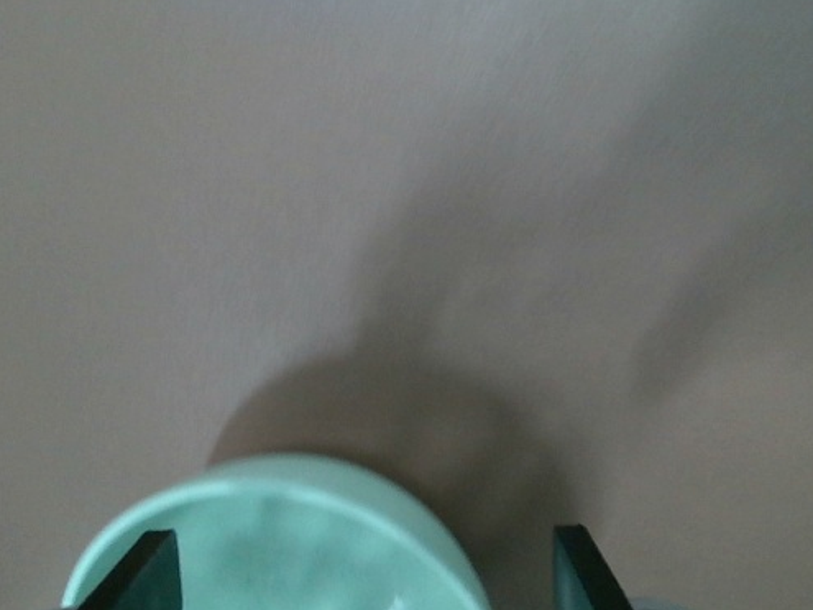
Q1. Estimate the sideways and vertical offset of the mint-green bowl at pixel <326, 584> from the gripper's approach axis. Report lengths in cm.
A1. Go 1.9 cm to the left and 4.7 cm down.

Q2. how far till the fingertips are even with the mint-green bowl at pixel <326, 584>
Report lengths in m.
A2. Close to 0.057 m.

